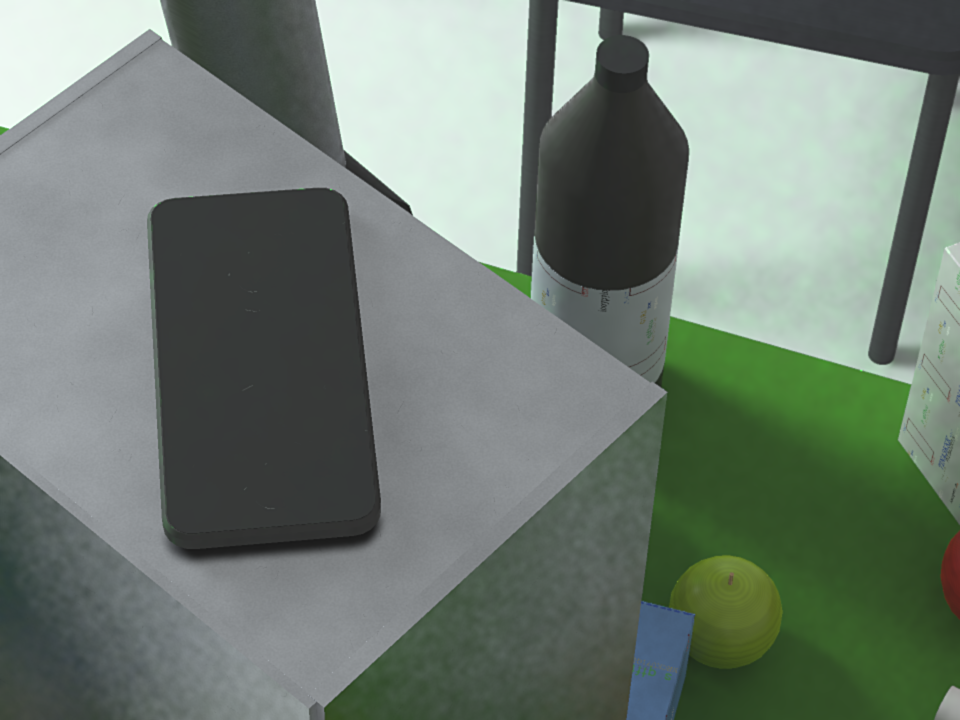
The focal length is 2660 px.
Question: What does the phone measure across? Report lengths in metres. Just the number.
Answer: 0.07

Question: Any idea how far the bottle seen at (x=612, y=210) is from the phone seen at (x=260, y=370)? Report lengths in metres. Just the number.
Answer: 0.61

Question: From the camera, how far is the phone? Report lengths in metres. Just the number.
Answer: 0.95

